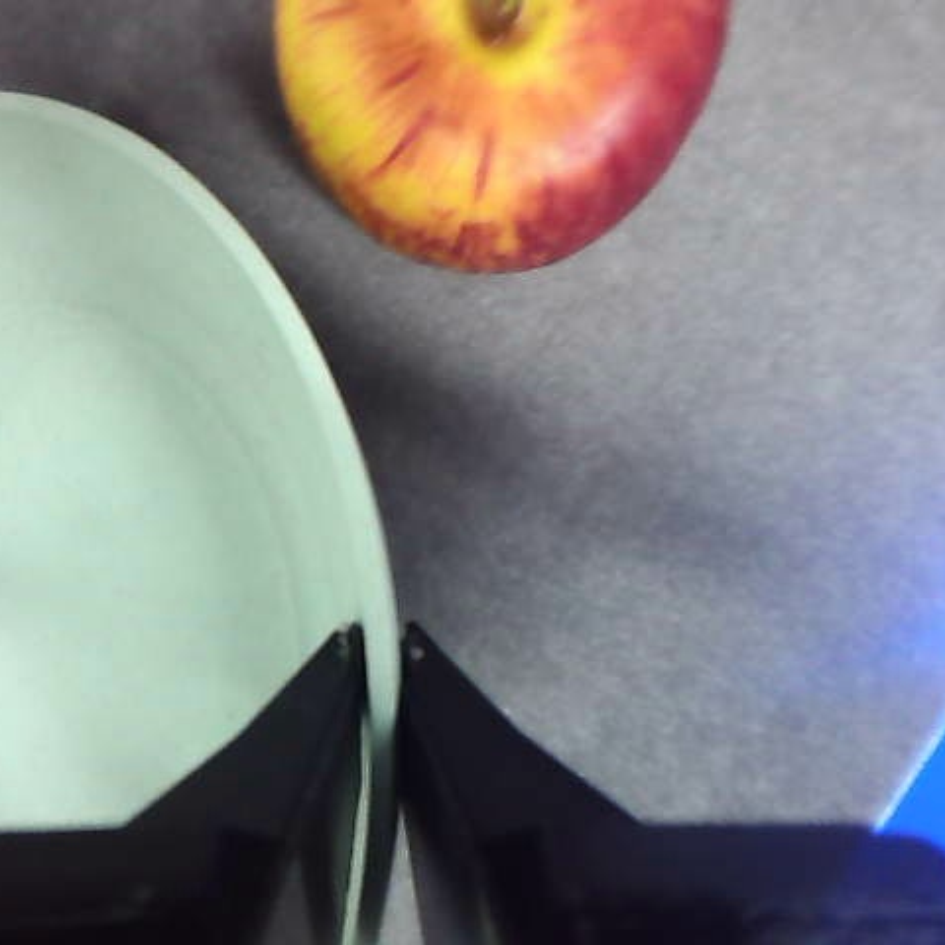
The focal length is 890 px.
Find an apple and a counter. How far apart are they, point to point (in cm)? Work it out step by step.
Apple: pixel (504, 121), depth: about 13.8 cm
Counter: pixel (721, 495), depth: about 18.3 cm
Gap across the image: about 7.7 cm
Depth gap = 18.3 - 13.8 = 4.5 cm
Distance = sqrt(gap across the image^2 + depth gap^2) = sqrt(7.7^2 + 4.5^2) = 8.9 cm
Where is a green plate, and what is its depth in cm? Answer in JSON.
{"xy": [32, 532], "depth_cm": 19.2}
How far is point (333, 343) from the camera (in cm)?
19.2
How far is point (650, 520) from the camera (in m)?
0.184
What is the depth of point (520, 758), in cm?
9.0
